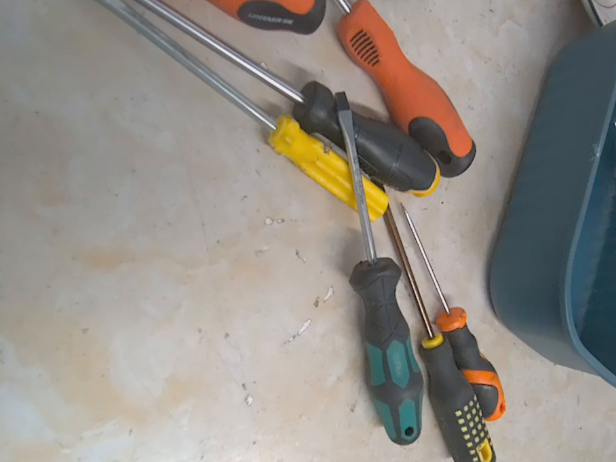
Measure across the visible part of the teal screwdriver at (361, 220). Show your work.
Physical size ≈ 17.2 cm
Edge pixels: (335, 97), (408, 444)
Size in pixels = √((408 - 335)² + (444 - 97)²) = 355 px
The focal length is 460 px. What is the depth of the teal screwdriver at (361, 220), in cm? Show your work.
Distance from the camera = focal length × physical size / size in pixels = 460 × 17.2 / 355 = 22.3 cm
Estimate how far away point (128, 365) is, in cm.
18.0
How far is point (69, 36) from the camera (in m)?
0.16
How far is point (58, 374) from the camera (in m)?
0.17
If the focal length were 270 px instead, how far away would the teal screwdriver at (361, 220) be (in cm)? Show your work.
Distance from the camera = focal length × physical size / size in pixels = 270 × 17.2 / 355 = 13.1 cm
